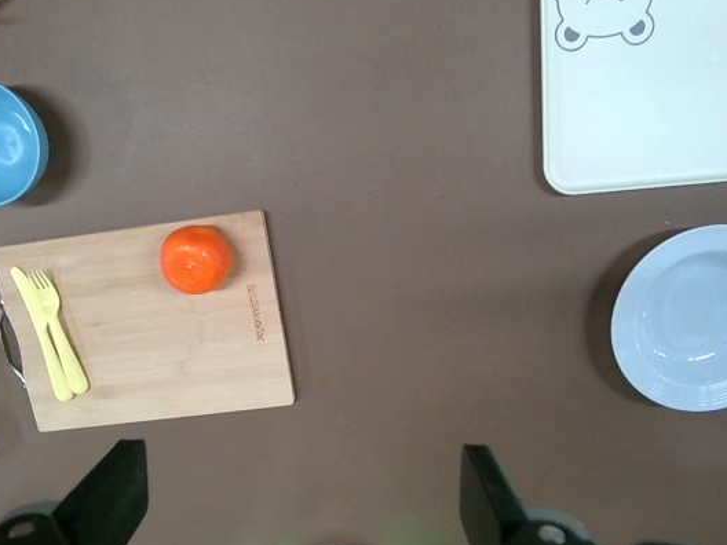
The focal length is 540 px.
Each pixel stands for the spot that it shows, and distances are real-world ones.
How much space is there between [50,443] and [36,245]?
0.264 meters

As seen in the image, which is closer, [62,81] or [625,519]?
[62,81]

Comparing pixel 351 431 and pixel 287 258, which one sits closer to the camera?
pixel 287 258

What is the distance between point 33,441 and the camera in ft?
2.196

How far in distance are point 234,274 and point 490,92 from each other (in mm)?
354

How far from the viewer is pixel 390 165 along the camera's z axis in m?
0.609

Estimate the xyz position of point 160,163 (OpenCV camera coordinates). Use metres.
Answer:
(-0.234, -0.126, 0.603)

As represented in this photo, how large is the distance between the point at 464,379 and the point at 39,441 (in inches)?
21.74

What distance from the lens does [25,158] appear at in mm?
583

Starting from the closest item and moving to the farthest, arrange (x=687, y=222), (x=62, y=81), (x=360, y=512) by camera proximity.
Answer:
(x=62, y=81) < (x=687, y=222) < (x=360, y=512)

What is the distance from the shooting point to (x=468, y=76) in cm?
59.2

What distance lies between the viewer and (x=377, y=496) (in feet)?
2.270

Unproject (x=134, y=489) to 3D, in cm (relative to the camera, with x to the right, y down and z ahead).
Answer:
(-6.2, 5.9, 14.2)

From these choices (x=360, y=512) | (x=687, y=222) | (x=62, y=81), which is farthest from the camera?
(x=360, y=512)

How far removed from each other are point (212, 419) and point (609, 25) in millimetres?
646

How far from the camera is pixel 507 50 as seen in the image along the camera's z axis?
1.925ft

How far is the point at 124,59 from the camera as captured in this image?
0.580m

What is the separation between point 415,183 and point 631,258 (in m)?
0.270

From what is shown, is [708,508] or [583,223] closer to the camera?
[583,223]

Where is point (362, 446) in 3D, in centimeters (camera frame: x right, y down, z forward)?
(-0.2, 22.1, 67.7)

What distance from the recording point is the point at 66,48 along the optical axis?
1.890ft

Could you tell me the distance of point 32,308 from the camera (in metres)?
0.611

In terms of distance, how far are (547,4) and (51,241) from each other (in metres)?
0.614
